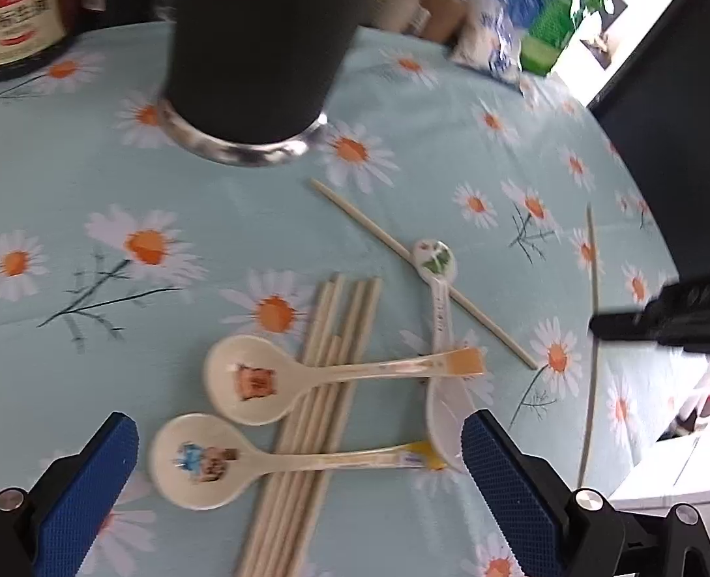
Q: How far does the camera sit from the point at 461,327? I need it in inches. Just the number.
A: 9.6
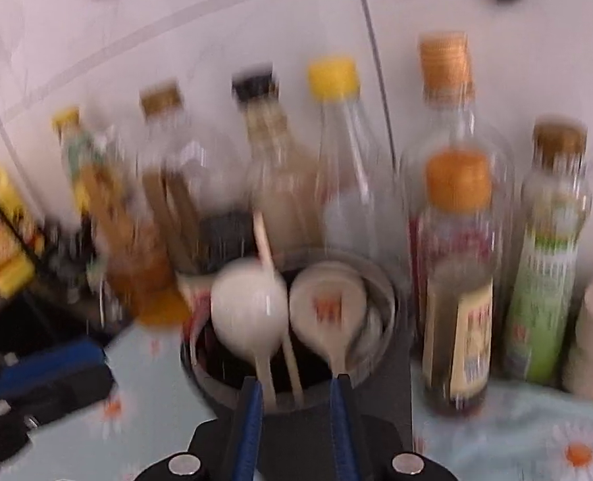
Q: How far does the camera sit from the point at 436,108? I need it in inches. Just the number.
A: 8.7
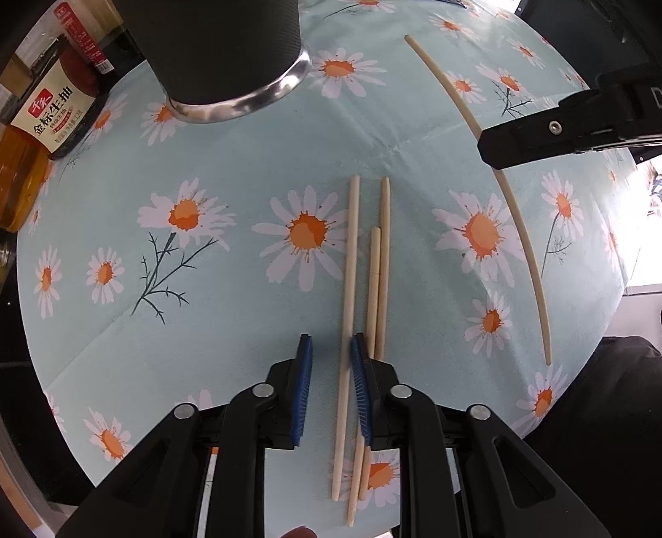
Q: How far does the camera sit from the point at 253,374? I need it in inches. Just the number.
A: 4.9
